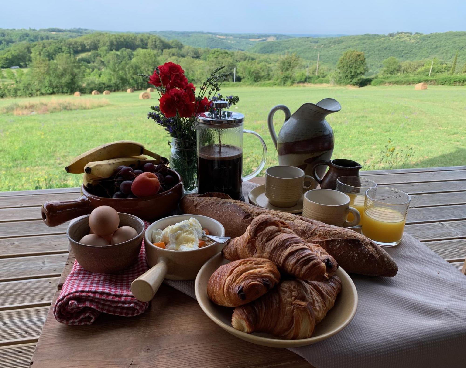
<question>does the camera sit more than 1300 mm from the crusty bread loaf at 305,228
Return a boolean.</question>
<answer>False</answer>
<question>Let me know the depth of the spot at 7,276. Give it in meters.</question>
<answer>1.231 m, roughly.</answer>
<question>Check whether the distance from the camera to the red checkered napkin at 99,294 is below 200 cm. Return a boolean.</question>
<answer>True</answer>
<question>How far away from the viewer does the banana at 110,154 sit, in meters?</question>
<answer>It's roughly 1.040 m from the lens.</answer>
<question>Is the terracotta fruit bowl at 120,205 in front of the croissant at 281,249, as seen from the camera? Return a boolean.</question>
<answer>False</answer>
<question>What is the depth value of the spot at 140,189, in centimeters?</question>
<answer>Estimated at 88.9 cm.</answer>
